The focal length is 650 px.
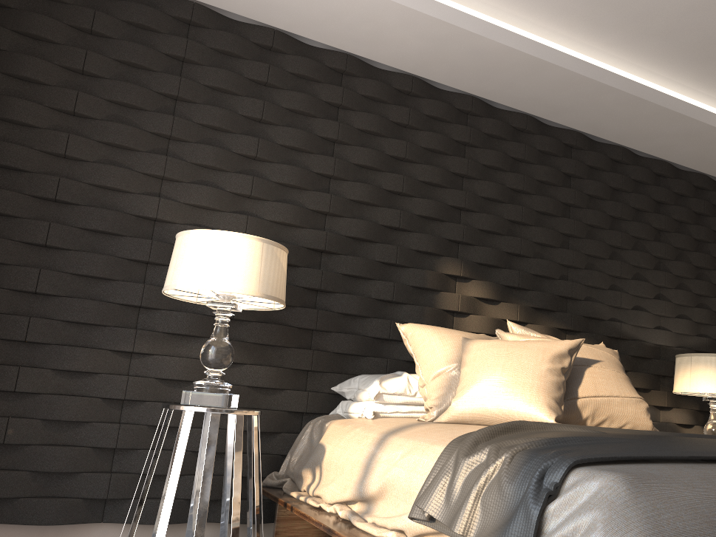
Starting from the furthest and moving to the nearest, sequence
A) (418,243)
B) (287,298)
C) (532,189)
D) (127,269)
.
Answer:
(532,189)
(418,243)
(287,298)
(127,269)

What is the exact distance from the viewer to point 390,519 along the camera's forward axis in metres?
1.97

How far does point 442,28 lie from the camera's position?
3.18m

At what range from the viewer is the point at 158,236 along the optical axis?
3.04 meters

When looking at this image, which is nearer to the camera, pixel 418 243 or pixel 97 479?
pixel 97 479

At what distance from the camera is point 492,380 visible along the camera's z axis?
2414mm

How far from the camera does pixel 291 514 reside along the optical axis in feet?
8.86

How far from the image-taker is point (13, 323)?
275 centimetres

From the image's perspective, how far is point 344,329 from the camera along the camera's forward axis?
3309 millimetres

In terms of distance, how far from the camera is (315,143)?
133 inches

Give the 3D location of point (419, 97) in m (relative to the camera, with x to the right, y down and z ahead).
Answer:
(0.35, -0.98, 3.69)

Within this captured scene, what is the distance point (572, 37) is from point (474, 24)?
0.62 m

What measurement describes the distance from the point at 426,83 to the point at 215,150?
1.30m

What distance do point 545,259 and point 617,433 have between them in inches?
77.9

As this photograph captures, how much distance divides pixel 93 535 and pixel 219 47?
89.1 inches

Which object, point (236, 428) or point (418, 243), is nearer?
point (236, 428)

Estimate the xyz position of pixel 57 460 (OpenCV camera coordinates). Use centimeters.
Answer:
(-119, 76, 272)

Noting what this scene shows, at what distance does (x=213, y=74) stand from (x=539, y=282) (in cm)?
215

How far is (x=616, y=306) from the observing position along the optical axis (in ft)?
13.2

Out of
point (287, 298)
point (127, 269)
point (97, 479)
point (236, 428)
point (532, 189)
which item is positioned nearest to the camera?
point (236, 428)

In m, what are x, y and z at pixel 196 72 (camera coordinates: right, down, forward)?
(-0.77, -0.95, 3.21)

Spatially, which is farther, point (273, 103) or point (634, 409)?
point (273, 103)

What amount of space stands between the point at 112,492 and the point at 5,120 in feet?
5.27
